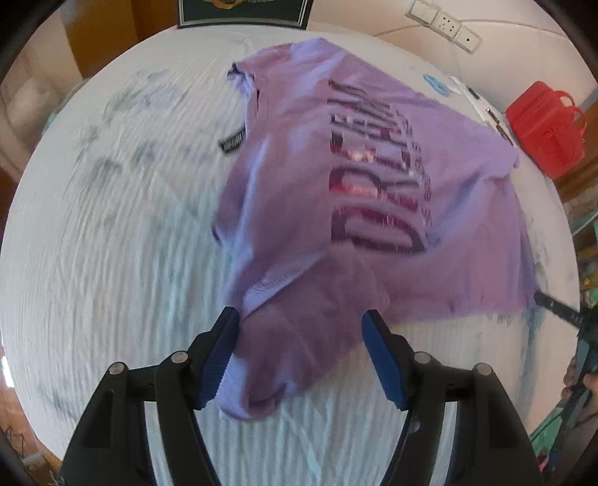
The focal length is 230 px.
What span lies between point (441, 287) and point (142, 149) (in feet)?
1.101

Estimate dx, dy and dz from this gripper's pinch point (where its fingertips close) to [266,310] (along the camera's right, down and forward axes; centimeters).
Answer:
(-1.9, 0.0, 0.4)

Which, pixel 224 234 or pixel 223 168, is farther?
pixel 223 168

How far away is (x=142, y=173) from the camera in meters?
0.178

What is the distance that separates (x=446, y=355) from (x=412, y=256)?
4.47 inches

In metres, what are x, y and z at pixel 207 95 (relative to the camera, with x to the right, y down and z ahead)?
(-0.110, -0.189, 0.214)

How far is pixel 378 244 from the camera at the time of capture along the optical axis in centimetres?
17.7

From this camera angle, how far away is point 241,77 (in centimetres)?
22.7

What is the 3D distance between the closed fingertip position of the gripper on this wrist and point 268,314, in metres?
0.019

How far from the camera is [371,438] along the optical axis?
15.1cm

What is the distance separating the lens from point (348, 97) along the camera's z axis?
0.760 feet

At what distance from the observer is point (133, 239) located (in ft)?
0.533

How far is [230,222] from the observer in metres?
0.165

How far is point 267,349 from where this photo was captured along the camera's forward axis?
5.16 inches

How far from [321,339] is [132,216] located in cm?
19.0

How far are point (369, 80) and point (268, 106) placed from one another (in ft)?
0.598

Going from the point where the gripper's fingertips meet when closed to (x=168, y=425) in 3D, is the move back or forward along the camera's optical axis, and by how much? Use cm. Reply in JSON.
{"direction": "back", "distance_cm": 9.0}

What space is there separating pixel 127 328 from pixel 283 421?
0.484ft

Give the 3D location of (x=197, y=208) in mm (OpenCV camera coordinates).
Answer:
(-86, -37, 179)

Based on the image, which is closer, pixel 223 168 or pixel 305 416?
pixel 305 416

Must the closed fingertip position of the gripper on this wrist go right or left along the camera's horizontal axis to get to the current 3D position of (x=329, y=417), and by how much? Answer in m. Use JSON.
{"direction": "right", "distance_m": 0.026}

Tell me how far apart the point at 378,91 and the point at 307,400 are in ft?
1.236

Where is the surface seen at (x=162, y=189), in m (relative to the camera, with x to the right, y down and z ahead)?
(-0.125, -0.057, 0.178)

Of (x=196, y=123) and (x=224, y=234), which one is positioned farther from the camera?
(x=196, y=123)

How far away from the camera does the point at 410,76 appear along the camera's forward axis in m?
0.306
